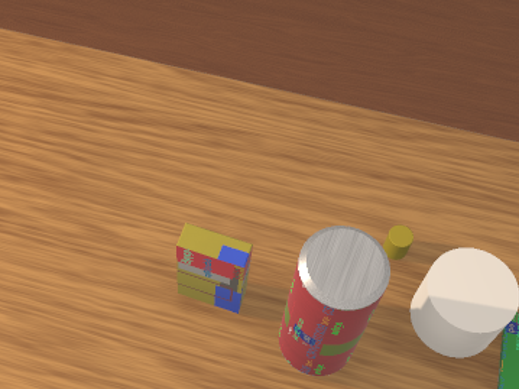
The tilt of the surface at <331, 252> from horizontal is 0 deg.
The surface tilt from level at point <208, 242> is 0 deg.
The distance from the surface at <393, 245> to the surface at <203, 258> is 6 inches.
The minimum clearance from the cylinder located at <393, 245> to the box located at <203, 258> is 4 inches.
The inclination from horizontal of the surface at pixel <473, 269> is 0 deg.
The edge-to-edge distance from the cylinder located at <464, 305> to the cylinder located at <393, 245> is 1 inch.
